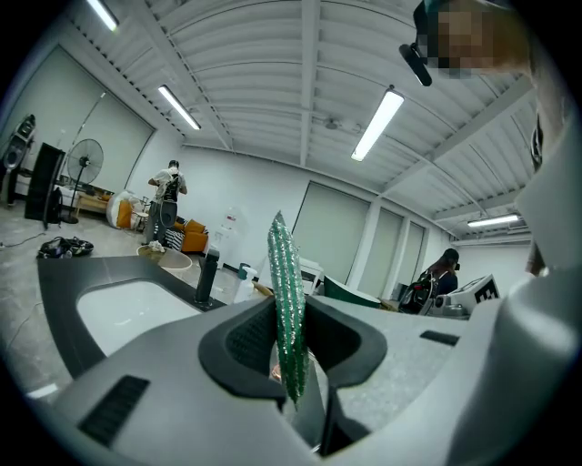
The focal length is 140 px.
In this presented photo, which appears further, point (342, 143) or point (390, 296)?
point (390, 296)

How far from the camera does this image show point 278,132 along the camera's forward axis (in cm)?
227.2

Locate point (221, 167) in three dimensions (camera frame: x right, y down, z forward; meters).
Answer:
(-1.712, -1.603, 3.127)

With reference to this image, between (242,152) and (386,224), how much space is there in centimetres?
391.0

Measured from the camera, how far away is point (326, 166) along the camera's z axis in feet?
9.207

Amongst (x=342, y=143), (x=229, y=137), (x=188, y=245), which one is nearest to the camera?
(x=342, y=143)

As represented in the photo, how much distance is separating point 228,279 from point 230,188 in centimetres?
206.7

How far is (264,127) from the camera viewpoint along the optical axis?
2239mm

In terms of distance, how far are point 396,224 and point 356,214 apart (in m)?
1.121

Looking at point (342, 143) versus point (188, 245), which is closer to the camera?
point (342, 143)

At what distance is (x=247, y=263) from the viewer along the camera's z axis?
286.6 centimetres

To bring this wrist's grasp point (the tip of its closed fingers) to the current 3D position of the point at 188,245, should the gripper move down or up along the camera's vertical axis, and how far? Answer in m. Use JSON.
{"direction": "down", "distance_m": 0.244}

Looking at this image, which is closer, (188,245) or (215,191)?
(188,245)

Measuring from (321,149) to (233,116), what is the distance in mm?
1828

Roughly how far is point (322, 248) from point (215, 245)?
226.8cm

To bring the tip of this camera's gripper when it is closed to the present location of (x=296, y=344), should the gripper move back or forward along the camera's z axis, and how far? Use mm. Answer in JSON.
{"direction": "back", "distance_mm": 33}

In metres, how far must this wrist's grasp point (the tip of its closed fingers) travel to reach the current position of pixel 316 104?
2.259

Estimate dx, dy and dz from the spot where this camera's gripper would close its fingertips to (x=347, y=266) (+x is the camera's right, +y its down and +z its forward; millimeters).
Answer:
(1348, 763, 2830)

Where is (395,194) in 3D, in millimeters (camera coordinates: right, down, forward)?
(2480, -845, 2669)

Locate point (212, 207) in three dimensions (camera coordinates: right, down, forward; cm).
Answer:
(-182.6, -54.3, 302.5)

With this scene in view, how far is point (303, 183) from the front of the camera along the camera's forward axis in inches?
121.50

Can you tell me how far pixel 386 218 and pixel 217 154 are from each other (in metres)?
4.623

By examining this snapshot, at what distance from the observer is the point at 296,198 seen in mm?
3056

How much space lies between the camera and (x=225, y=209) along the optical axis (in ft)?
9.893

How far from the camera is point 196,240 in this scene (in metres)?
2.609

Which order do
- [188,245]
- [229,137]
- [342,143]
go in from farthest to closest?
[229,137]
[188,245]
[342,143]

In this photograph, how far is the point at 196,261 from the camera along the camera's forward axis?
2443 millimetres
